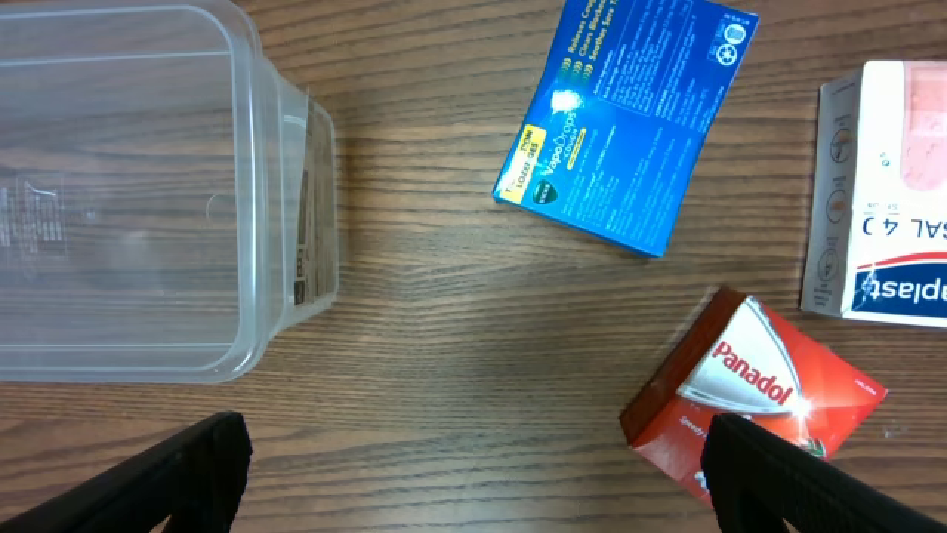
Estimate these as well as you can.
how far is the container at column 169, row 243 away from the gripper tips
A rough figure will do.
Close to 25 centimetres.
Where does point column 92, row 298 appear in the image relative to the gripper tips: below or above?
Point column 92, row 298 appears above the gripper tips in the image.
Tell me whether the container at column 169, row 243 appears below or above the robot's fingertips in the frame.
In the frame, the container at column 169, row 243 is above the robot's fingertips.
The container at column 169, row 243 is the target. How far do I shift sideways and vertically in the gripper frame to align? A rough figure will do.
It's 17 centimetres left and 3 centimetres down in the gripper's frame.
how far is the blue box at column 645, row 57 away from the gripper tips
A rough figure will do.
Close to 19 centimetres.
